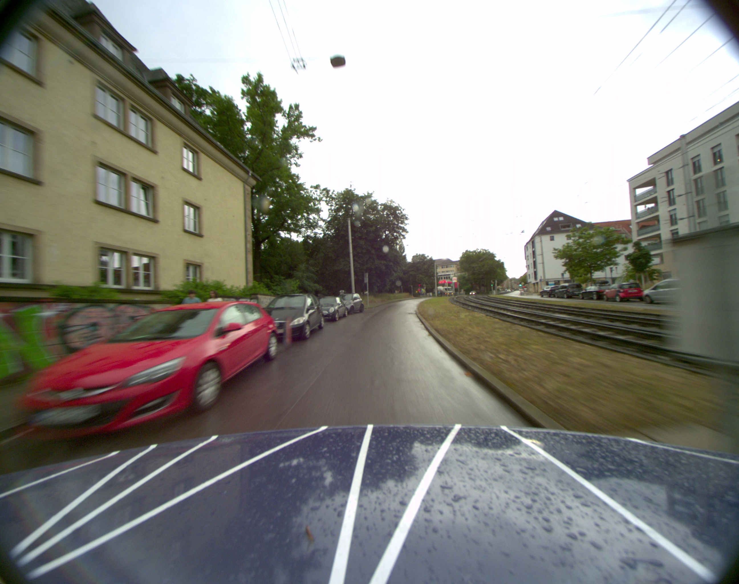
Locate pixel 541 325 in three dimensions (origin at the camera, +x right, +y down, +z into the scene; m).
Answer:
(7.04, 1.26, 10.68)

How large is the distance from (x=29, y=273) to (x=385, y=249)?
33.6 m

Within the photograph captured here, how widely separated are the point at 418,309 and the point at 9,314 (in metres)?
19.7

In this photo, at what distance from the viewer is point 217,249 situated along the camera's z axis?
1849cm

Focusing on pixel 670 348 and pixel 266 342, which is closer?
pixel 670 348

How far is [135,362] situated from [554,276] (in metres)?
86.8

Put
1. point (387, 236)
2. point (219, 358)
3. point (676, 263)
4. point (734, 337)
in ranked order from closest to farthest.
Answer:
point (734, 337), point (676, 263), point (219, 358), point (387, 236)

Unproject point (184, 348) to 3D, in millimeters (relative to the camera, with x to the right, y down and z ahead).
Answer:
(-2677, 760, 3727)

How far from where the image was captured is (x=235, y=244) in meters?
20.3

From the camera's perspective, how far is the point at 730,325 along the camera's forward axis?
1690 mm

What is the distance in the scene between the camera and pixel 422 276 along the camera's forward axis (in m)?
76.2

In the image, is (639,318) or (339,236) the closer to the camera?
(639,318)

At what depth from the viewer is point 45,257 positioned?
970 cm

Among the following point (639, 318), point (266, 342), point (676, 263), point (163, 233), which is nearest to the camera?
point (676, 263)

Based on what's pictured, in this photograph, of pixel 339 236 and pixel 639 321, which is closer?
pixel 639 321

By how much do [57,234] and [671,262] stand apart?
1668cm

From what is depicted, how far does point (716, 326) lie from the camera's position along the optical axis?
1.77m

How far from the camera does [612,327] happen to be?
31.9 ft

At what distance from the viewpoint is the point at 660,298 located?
84.1 inches

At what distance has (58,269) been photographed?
32.9ft

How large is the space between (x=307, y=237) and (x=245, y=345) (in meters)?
36.7

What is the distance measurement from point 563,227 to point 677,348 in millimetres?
91808

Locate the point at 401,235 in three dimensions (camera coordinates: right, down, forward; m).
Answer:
(4.70, -9.05, 39.67)
